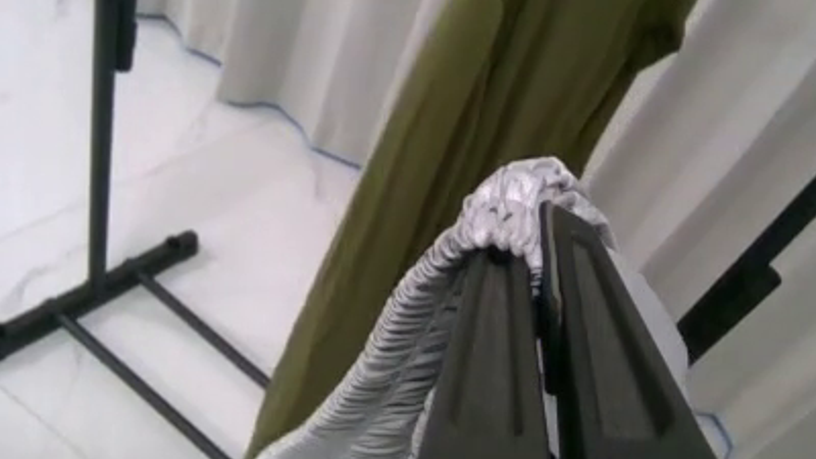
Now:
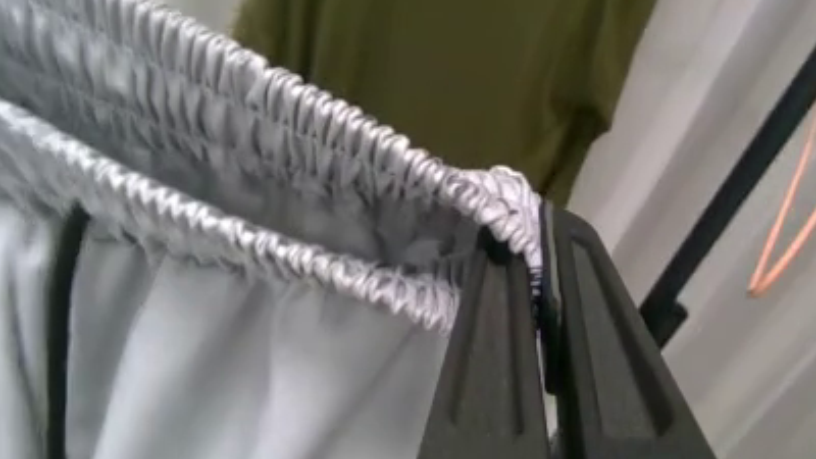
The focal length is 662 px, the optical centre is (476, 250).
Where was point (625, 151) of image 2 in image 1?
[718, 119]
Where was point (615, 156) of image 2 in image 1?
[707, 122]
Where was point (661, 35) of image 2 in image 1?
out of view
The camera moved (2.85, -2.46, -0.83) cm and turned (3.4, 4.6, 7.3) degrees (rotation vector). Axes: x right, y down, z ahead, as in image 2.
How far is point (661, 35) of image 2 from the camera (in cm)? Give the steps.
Same point in image 1: out of view, so can't triangulate
Estimated depth ≈ 101.4 cm
